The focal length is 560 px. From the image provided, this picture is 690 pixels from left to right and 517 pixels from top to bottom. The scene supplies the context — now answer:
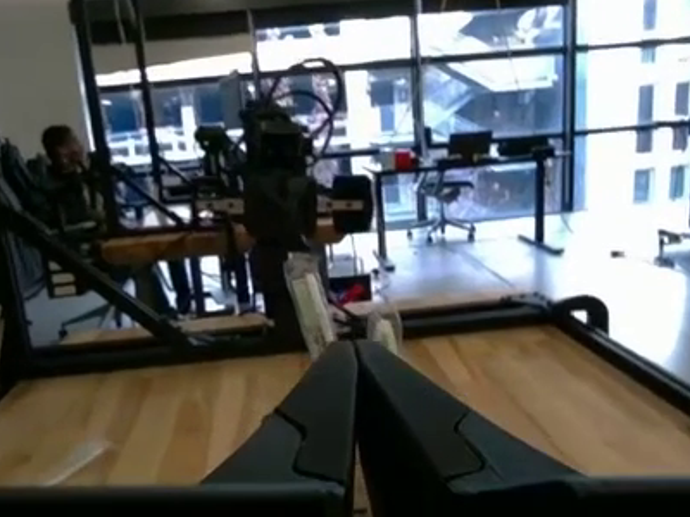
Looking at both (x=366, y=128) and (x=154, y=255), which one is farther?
(x=366, y=128)

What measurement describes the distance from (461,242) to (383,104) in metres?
1.244

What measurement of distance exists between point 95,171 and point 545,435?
181.4cm

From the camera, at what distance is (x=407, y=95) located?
4421 millimetres

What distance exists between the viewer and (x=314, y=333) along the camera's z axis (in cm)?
36.6

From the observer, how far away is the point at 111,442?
0.540 metres

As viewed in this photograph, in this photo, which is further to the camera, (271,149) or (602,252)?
(602,252)

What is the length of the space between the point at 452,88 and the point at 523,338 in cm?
403.9

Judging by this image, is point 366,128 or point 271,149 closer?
point 271,149

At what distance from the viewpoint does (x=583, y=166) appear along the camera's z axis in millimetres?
4687

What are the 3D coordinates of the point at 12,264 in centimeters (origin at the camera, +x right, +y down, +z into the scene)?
(-41.4, 0.7, 67.1)

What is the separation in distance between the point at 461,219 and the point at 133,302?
13.102ft

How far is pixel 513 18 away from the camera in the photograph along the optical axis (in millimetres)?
4381

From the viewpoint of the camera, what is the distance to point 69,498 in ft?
0.112

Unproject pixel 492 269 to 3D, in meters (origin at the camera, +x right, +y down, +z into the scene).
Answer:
(0.971, 0.076, 3.785)

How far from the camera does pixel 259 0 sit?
4.080m

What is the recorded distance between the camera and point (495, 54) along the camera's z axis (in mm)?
4433

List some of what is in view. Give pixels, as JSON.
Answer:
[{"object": "glass wall", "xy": [485, 88]}]
